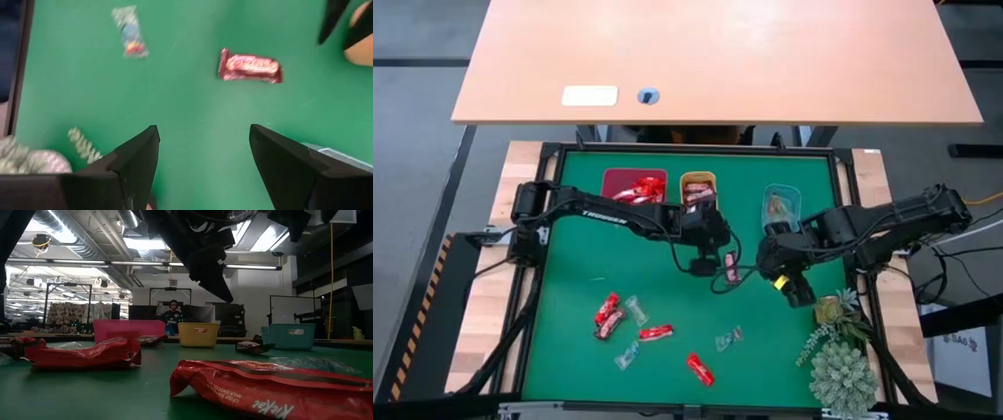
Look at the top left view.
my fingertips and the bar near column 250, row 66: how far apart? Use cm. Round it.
That's about 20 cm.
